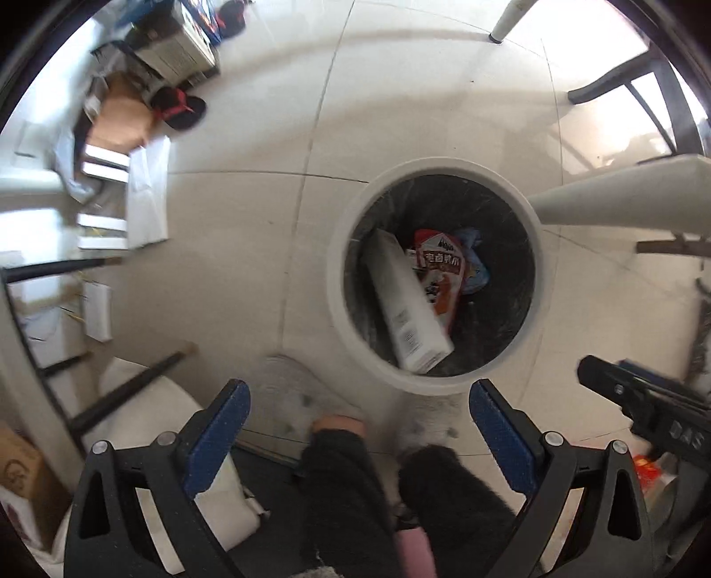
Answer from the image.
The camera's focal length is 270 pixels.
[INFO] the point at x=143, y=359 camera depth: 545 mm
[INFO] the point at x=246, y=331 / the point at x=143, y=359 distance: 345 mm
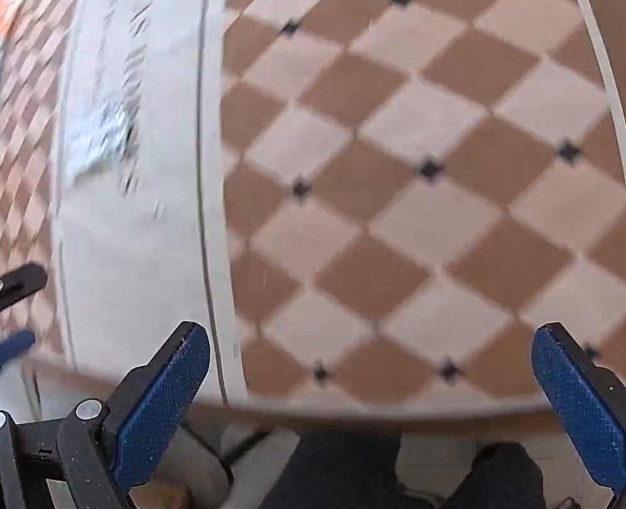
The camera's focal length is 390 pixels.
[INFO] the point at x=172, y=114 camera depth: 304 mm
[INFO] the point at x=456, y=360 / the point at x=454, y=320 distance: 25 mm
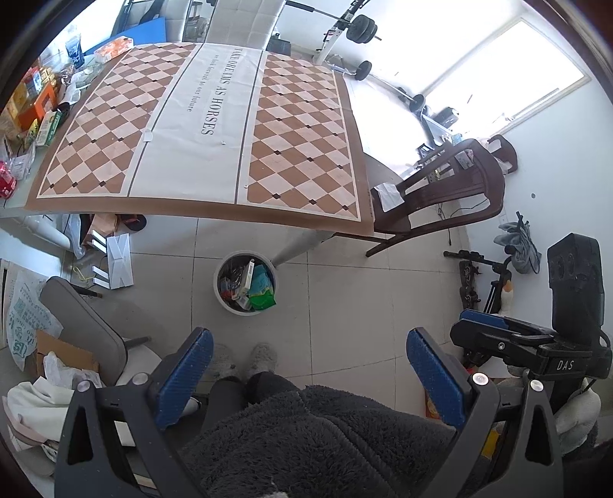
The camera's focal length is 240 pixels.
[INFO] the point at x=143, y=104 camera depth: 382 mm
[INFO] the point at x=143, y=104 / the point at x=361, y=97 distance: 2238 mm
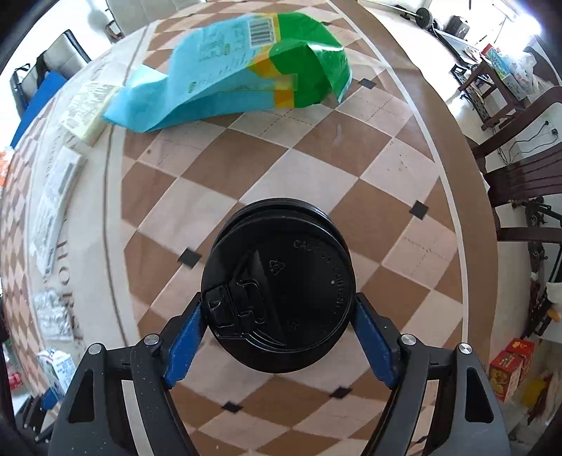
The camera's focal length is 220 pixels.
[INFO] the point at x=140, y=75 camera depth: 143 mm
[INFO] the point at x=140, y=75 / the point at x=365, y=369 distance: 334 mm
